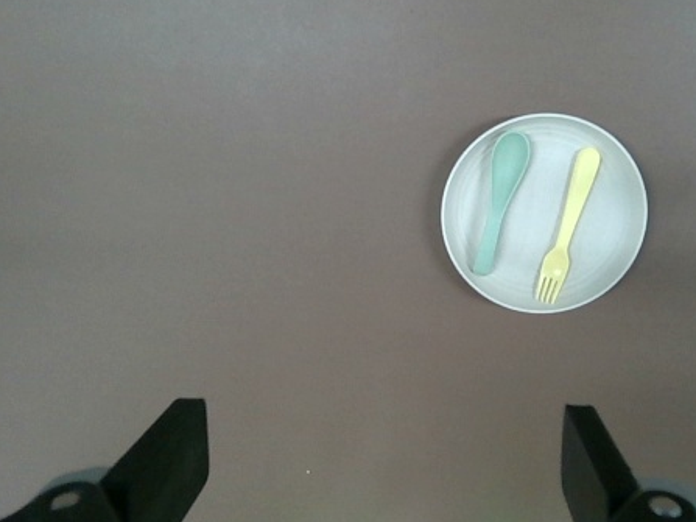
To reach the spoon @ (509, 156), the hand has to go right.
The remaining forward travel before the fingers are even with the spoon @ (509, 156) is 43 cm.
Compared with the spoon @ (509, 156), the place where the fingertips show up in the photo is lower.
